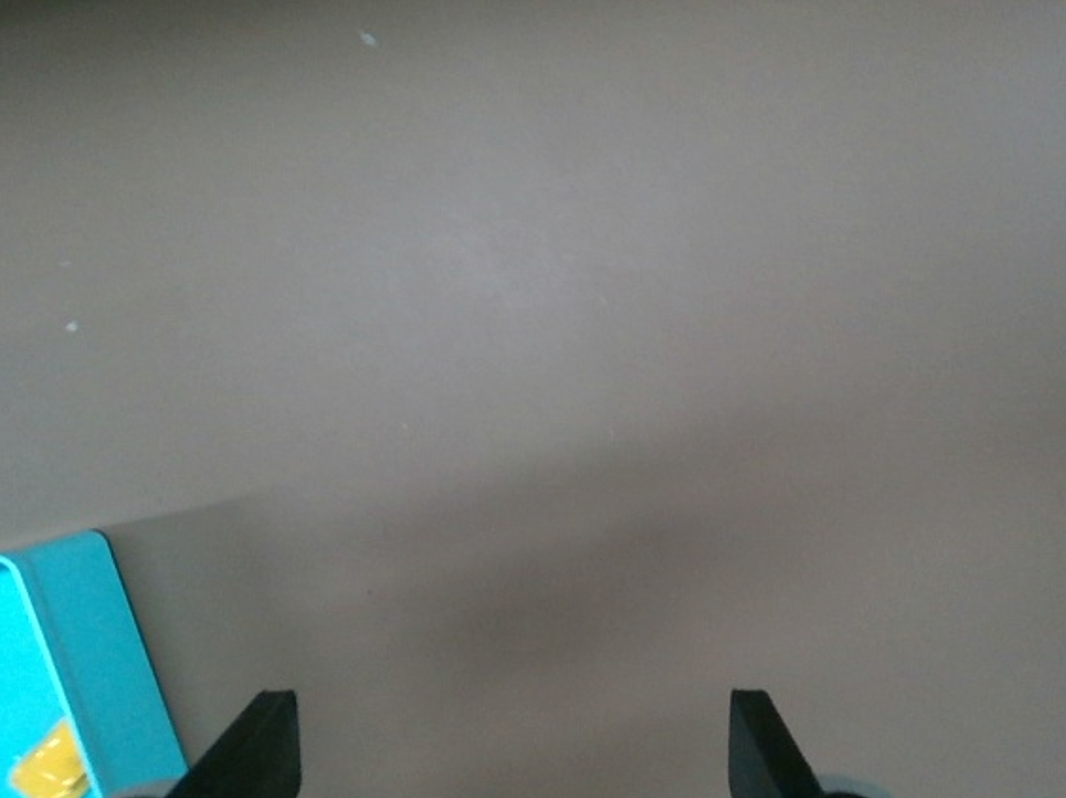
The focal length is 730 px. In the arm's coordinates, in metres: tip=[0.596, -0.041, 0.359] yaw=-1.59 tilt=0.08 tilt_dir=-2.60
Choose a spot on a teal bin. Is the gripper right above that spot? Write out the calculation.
Teal bin: at (48, 640)
Where the gripper would land: (527, 436)
Gap right in the image ≈ -0.287 m
Gap up in the image ≈ -0.099 m
Image right, in the arm's axes = (cos(yaw), sin(yaw)) = (cos(-1.59), sin(-1.59)) = (-0.019, -1.000)
Image up, in the arm's axes = (-sin(yaw), cos(yaw)) = (1.000, -0.019)
Move = gap right × image right + gap up × image up = -0.287 × (-0.019, -1.000) + (-0.099) × (1.000, -0.019) = (-0.094, 0.289) m
New position = tip + move = (0.596, -0.041) + (-0.094, 0.289) = (0.502, 0.248) m
Length of the move = √((-0.094)² + 0.289²) = 0.304 m
Lined up (within 0.02 m)? 0.304 ≥ 0.02, so no
